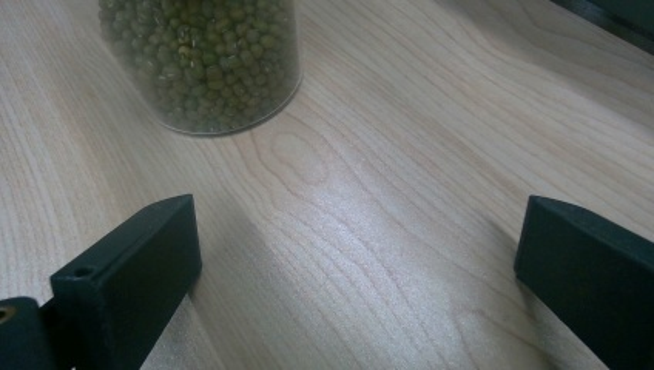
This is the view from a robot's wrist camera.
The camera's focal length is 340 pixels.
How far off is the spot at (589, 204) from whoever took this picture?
0.086 meters.
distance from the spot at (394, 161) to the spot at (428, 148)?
0.011 meters.
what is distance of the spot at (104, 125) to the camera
0.099 meters.
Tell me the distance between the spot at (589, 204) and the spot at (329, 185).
0.067 meters.
